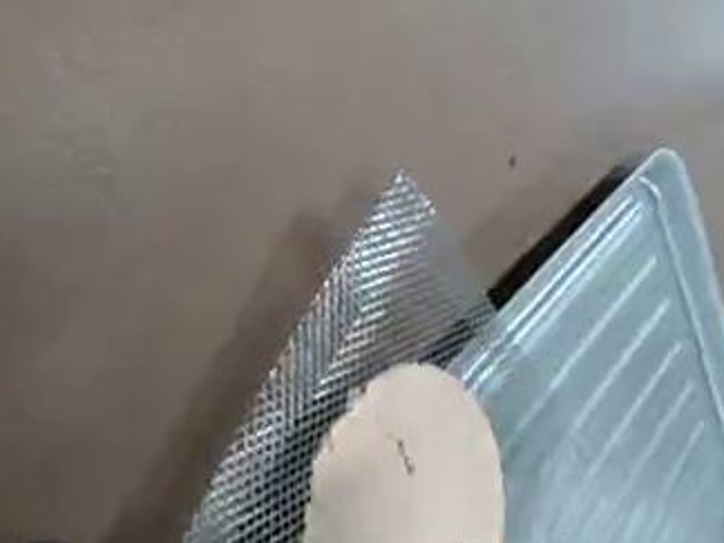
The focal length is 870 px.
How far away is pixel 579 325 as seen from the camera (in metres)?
0.32

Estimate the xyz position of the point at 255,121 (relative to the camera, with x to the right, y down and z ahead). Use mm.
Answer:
(-26, -37, 213)

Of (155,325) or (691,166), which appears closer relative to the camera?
(155,325)

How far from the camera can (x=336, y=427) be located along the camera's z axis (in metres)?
0.20

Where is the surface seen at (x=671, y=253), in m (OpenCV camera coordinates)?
(0.134, -0.008, 0.384)

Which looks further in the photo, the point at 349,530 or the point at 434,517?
the point at 434,517

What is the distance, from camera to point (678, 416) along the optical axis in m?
0.37

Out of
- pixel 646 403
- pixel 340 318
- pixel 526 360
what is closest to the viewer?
pixel 340 318

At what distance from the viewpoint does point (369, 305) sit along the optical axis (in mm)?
226

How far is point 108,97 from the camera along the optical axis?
182 mm

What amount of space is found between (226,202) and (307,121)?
0.121 ft

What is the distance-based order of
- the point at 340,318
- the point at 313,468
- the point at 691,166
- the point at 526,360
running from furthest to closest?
the point at 691,166 > the point at 526,360 > the point at 340,318 > the point at 313,468

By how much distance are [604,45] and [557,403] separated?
0.15 m

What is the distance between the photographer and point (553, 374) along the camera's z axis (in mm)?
301

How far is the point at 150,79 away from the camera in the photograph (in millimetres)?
191

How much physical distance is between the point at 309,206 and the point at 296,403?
5.2 centimetres

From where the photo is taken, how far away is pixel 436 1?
276 mm

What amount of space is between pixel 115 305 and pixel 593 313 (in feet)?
0.66

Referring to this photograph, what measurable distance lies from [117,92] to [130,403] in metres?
0.07

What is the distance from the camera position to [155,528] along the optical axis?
0.18 meters

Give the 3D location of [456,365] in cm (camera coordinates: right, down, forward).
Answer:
(2.7, 2.7, 25.1)

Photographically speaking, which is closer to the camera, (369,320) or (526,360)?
(369,320)

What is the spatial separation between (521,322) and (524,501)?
0.06 meters
